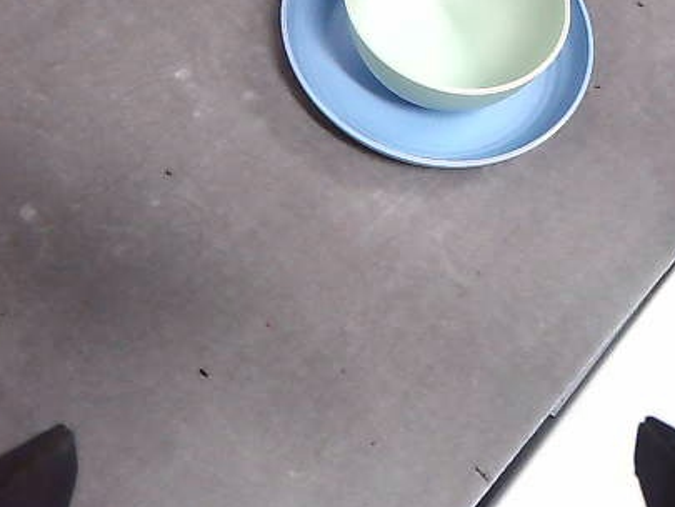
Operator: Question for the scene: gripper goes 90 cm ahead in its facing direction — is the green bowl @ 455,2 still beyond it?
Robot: no
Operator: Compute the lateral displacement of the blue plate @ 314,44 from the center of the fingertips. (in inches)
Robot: Seen from the wrist camera, the blue plate @ 314,44 is offset from the fingertips by 1.2 in left.
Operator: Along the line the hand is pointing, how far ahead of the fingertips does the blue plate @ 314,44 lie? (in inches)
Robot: The blue plate @ 314,44 lies ahead of the gripper tips, along the gripper axis, by 15.5 in.
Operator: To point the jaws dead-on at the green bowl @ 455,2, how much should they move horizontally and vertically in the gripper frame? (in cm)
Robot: In the gripper's own frame, pointing the fingers straight at the green bowl @ 455,2 calls for a shift of 6.3 cm right and 5.6 cm up.
